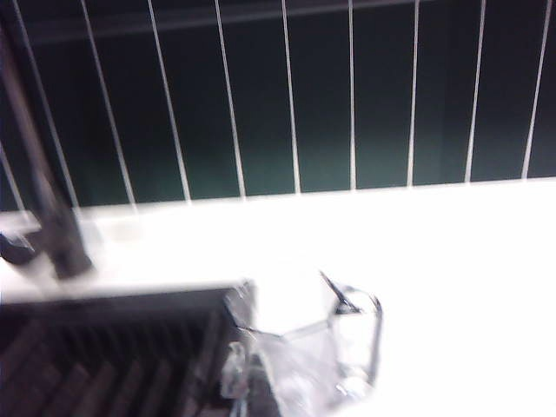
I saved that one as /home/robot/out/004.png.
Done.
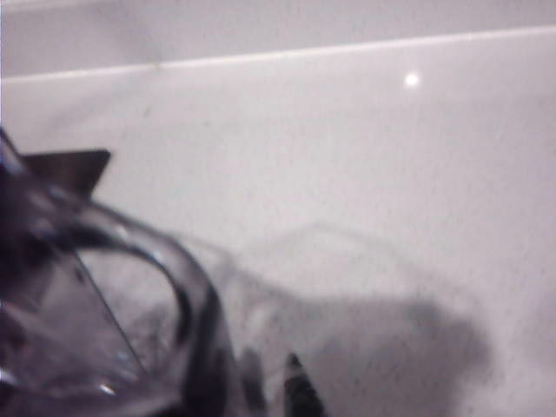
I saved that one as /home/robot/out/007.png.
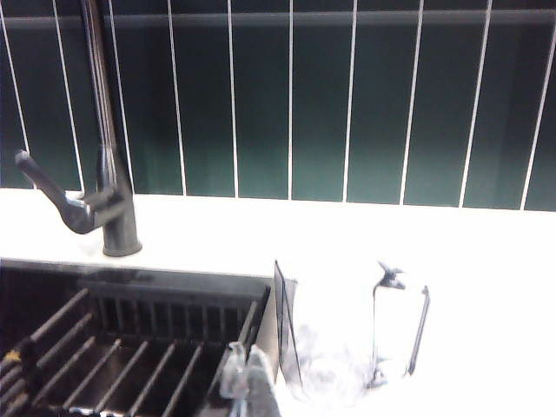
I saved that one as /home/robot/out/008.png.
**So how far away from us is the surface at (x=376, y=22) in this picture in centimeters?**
48.2 cm

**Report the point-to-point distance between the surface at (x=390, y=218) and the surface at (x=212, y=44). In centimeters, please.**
32.8 cm

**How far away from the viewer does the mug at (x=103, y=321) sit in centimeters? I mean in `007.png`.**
15.5 cm

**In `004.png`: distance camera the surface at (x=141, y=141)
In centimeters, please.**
52.1 cm

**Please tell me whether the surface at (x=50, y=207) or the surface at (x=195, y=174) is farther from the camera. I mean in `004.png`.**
The surface at (x=195, y=174)

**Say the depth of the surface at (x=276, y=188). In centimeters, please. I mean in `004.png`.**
55.0 cm

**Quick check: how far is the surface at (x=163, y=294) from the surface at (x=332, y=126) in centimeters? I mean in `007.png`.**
13.5 cm

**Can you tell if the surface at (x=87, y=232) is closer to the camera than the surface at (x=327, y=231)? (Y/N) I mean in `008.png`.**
Y

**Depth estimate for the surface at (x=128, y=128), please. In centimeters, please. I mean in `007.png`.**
25.7 cm

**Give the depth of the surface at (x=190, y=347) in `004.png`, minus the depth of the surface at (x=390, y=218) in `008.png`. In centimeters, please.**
-10.0 cm

